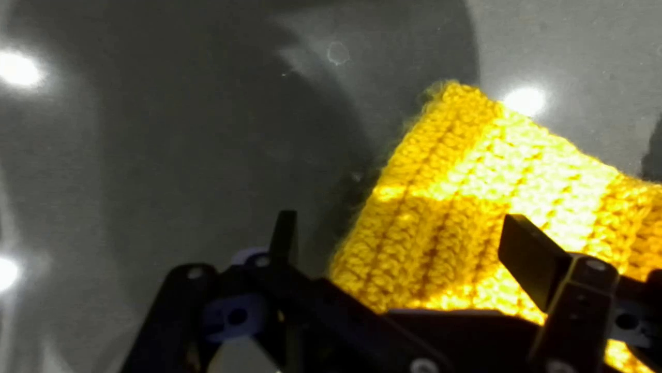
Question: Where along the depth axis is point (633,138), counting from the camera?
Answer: 21.2 cm from the camera.

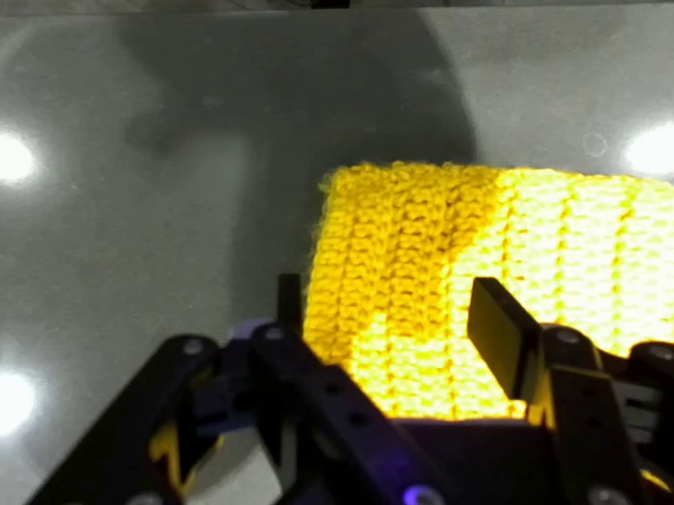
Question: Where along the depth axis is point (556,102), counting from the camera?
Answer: 26.5 cm from the camera.

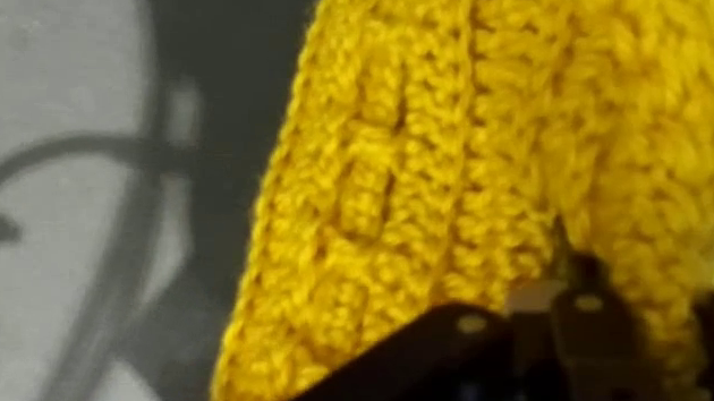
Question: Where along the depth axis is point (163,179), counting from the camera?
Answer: 25.4 cm from the camera.

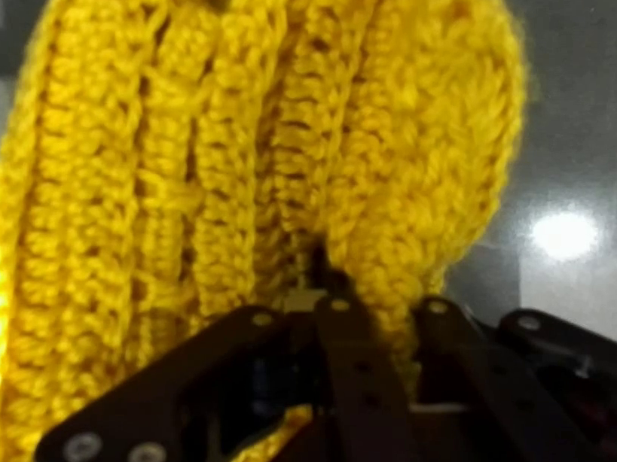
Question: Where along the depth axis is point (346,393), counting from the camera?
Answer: 9.2 cm from the camera.

